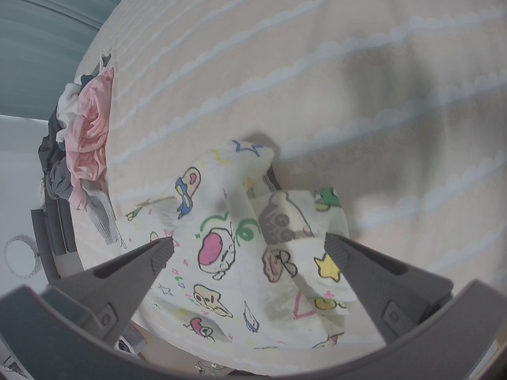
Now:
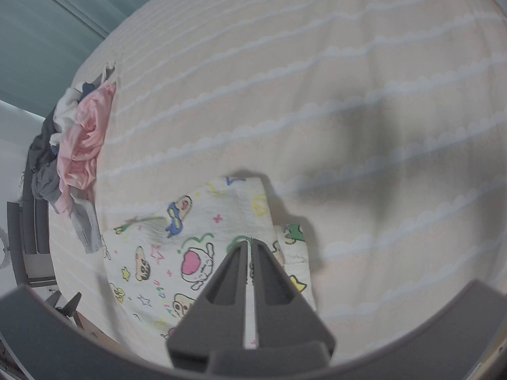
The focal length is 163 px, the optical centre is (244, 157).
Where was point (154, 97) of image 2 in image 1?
[152, 71]
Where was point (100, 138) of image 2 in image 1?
[105, 125]
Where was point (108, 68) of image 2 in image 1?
[104, 56]
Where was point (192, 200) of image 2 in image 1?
[200, 171]
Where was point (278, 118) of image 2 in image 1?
[291, 64]
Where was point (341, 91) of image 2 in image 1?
[362, 27]
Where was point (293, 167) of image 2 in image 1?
[318, 118]
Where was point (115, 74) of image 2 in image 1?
[111, 60]
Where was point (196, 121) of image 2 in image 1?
[197, 84]
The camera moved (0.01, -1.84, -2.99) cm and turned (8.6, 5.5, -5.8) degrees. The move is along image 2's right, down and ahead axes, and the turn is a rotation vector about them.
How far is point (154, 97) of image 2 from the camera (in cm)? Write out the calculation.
Match in image 1: (152, 71)
Lens distortion: too large to triangulate
Depth ≈ 29.0 cm
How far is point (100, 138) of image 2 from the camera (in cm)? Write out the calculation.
Match in image 1: (105, 125)
Lens distortion: too large to triangulate
Depth ≈ 32.2 cm
